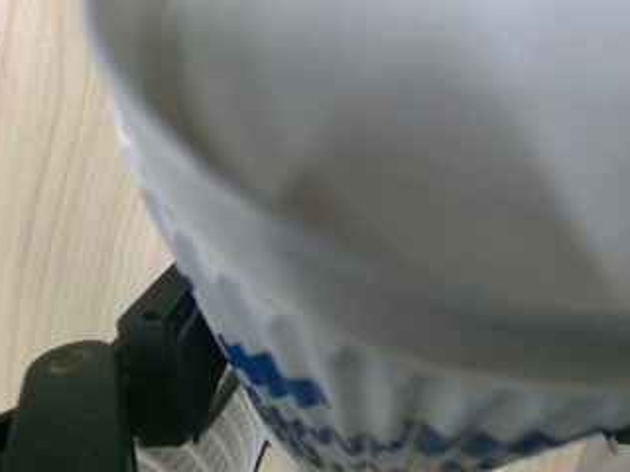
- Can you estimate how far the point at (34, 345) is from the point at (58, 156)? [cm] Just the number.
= 12.2
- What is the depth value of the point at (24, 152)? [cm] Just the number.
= 27.2
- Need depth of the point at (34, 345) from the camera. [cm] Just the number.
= 28.5
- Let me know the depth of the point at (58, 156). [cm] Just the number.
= 27.1
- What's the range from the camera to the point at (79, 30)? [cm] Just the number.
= 26.2
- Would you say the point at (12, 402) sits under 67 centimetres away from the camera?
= yes
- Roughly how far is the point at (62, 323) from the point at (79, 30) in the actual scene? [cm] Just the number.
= 18.1
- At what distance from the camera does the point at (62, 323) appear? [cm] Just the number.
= 28.2
